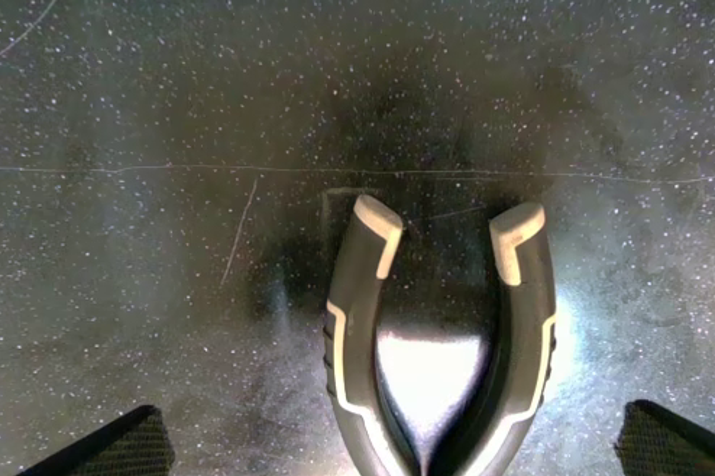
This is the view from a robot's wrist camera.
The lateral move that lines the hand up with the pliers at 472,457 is 2.2 cm to the right.
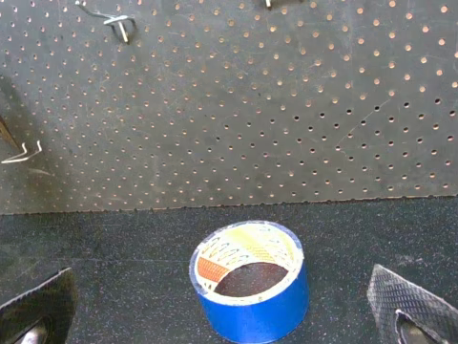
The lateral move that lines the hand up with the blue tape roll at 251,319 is 1.8 cm to the right.
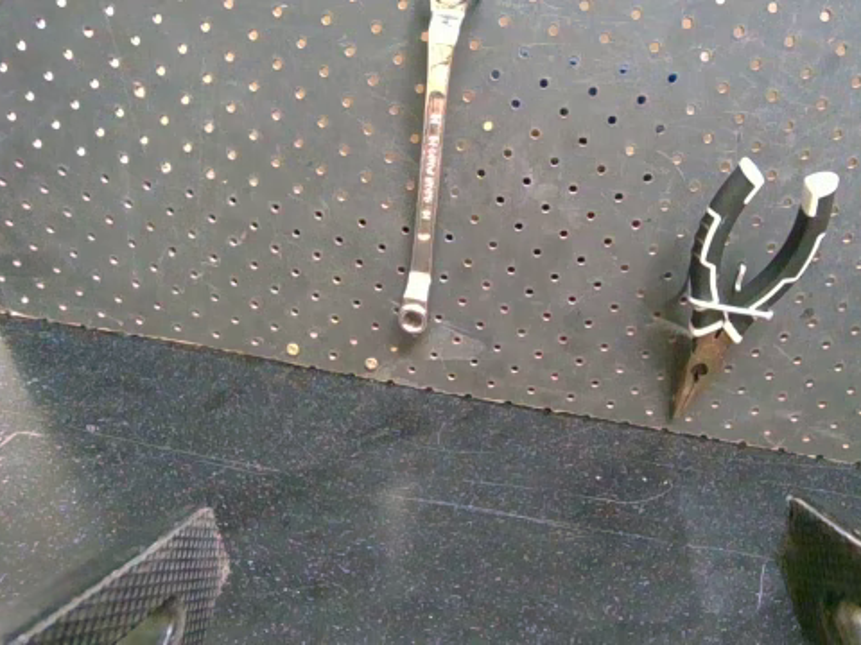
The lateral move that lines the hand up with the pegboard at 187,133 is 18.7 cm to the left.
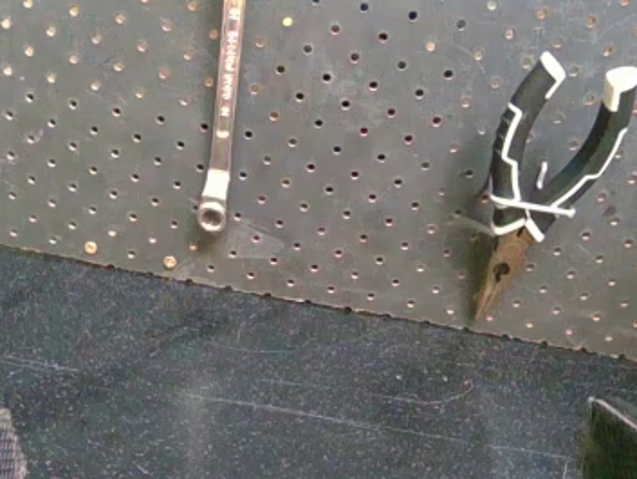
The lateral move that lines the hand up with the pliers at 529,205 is 11.2 cm to the right.
